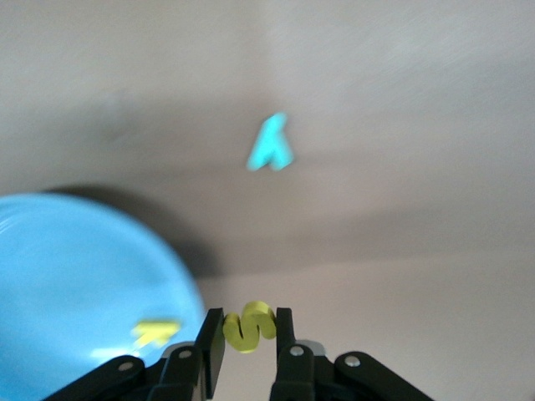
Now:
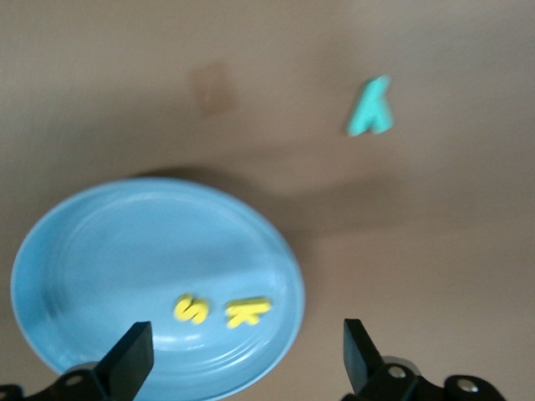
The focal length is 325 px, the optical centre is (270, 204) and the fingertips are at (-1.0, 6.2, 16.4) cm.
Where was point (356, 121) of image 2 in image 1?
[253, 155]
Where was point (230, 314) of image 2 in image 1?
[139, 332]
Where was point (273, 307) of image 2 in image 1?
[182, 328]
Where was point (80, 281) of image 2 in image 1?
out of view
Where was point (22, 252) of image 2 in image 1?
out of view
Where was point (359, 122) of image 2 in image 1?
[256, 156]
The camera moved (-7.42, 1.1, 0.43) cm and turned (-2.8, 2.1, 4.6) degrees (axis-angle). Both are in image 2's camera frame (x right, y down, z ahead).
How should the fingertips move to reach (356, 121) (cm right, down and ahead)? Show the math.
In image 1: (253, 155)
Lens distortion: small
With the camera's turn undone = (253, 155) rotated by (2.8, -2.1, -4.6) degrees = (236, 141)
Disparity in x = 236 − 356 = -120 px
Pixels from centre = 236 − 270 = -34 px
Depth = (focal length × move right − pixels from centre × move ahead) ÷ disparity = (325 × (-7.42) − (-34) × 0.43) ÷ (-120) = (-2411.5 − (-14.62)) ÷ (-120) = -2396.88 ÷ (-120) = 20.0 cm
Right of the camera = (x − centre x) × depth ÷ focal length = (356 − 270) × 20.0 ÷ 325 = 5.3 cm
Down from the camera = (y − centre y) × depth ÷ focal length = (121 − 204) × 20.0 ÷ 325 = -5.1 cm
Offset = (right, down, depth) − fingertips = (5.3, -5.1, 20.0) − (-1.0, 6.2, 16.4) = (6.3, -11.3, 3.6) cm
Between the fingers? no
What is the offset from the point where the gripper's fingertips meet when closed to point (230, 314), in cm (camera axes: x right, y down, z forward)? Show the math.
In image 1: (139, 332)
Lens distortion: small
With the camera's turn undone = (139, 332) rotated by (2.8, -2.1, -4.6) degrees = (138, 326)
Disparity in x = 138 − 230 = -92 px
Pixels from centre = 138 − 270 = -132 px
Depth = (focal length × move right − pixels from centre × move ahead) ÷ disparity = (325 × (-7.42) − (-132) × 0.43) ÷ (-92) = (-2411.5 − (-56.76)) ÷ (-92) = -2354.74 ÷ (-92) = 25.6 cm
Right of the camera = (x − centre x) × depth ÷ focal length = (230 − 270) × 25.6 ÷ 325 = -3.2 cm
Down from the camera = (y − centre y) × depth ÷ focal length = (314 − 204) × 25.6 ÷ 325 = 8.7 cm
Offset = (right, down, depth) − fingertips = (-3.2, 8.7, 25.6) − (-1.0, 6.2, 16.4) = (-2.2, 2.5, 9.2) cm
Between the fingers? no
